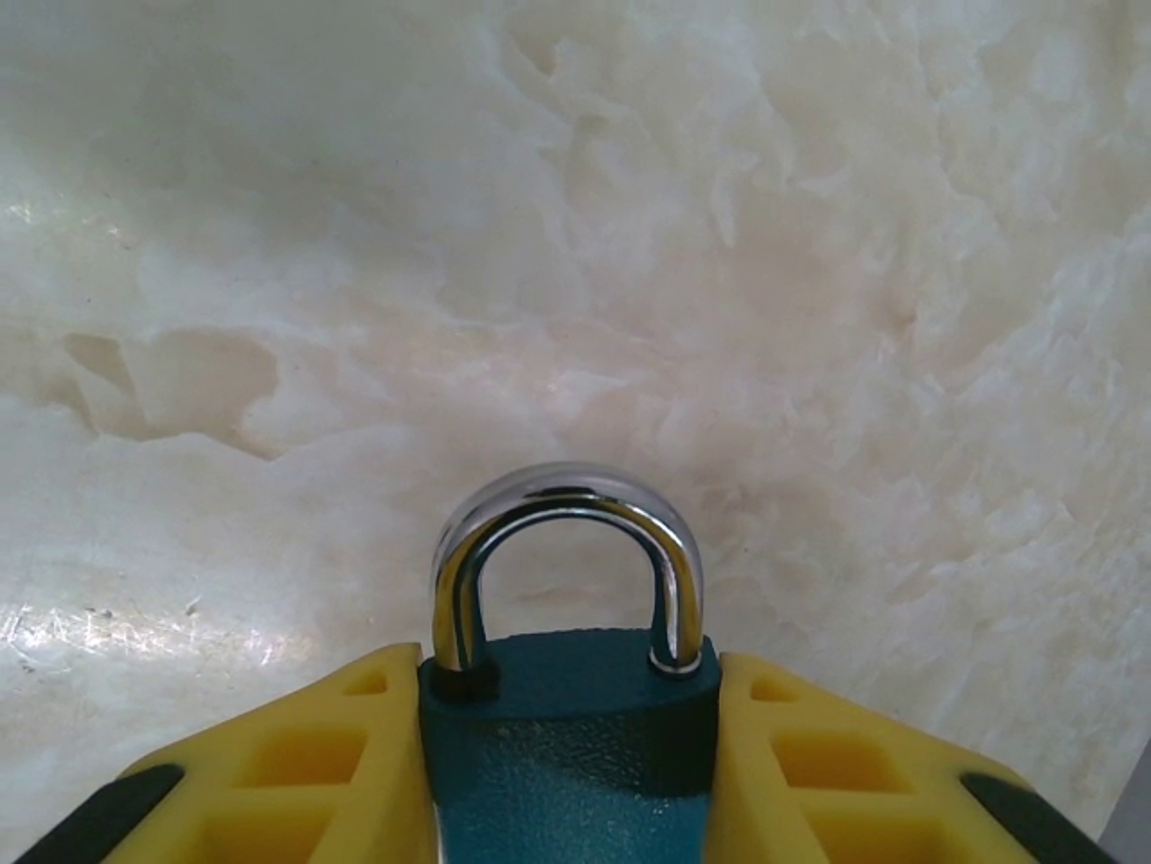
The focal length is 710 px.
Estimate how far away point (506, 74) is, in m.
0.161
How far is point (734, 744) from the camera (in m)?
0.070
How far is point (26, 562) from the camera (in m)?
0.147
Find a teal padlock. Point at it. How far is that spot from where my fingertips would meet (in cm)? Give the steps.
Where the fingertips would meet: pixel (569, 696), depth ≈ 9.4 cm
Teal padlock: pixel (569, 742), depth ≈ 7.8 cm
Ahead = object depth - fingertip depth = 7.8 - 9.4 = -1.6 cm
Right of the fingertips ≈ 0.0 cm
Down from the fingertips ≈ -0.1 cm
Total distance = sqrt(ahead^2 + right^2 + down^2) = sqrt((-1.6)^2 + 0.0^2 + (-0.1)^2) = 1.6 cm
